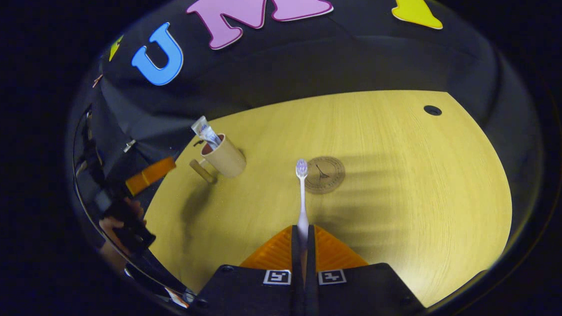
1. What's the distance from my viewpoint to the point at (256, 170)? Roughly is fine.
39cm
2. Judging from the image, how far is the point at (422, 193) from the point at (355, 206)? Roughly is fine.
13cm
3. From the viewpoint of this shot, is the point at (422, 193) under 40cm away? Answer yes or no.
Yes
